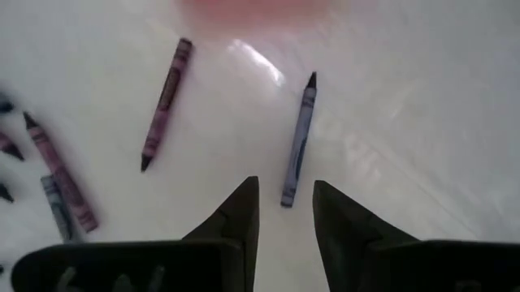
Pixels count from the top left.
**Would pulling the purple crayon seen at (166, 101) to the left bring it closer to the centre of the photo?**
no

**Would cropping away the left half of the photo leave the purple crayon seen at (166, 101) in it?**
no

